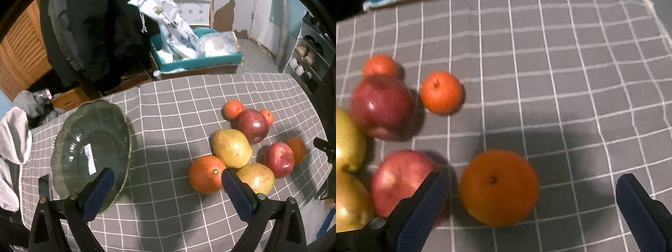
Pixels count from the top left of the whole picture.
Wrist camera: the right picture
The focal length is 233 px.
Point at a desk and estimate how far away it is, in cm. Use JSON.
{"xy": [578, 59], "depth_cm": 27.5}
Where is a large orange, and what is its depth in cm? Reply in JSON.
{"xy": [498, 188], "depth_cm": 16.6}
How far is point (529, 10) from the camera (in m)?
0.29
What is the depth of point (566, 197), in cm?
21.1
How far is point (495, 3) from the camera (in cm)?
28.5
